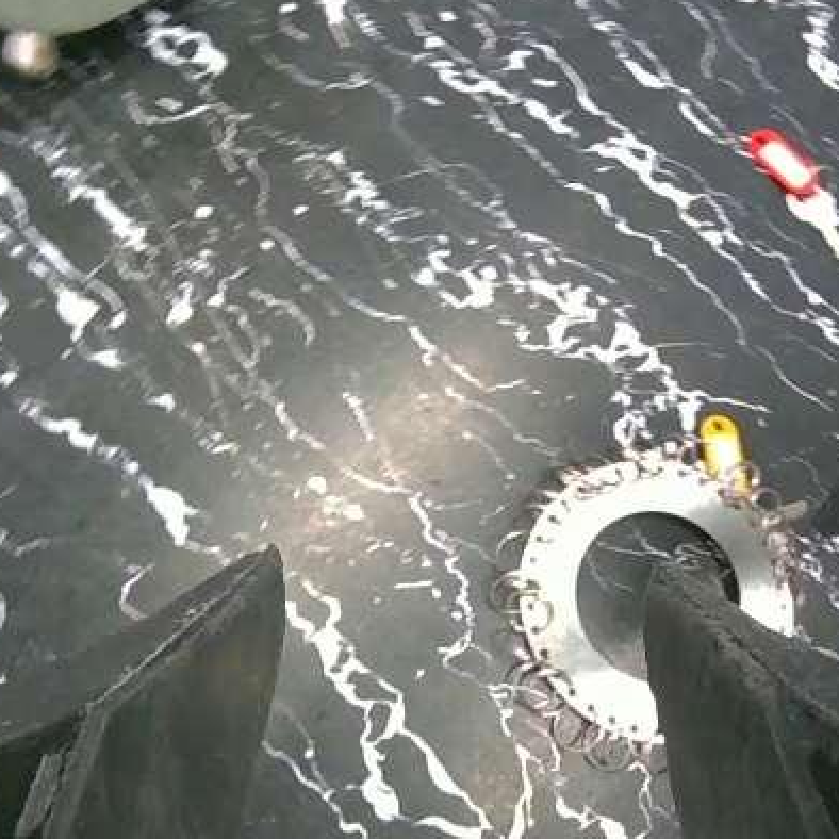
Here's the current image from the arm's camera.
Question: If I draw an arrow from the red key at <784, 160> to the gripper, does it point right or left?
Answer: Left

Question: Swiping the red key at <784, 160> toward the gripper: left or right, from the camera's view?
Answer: Left

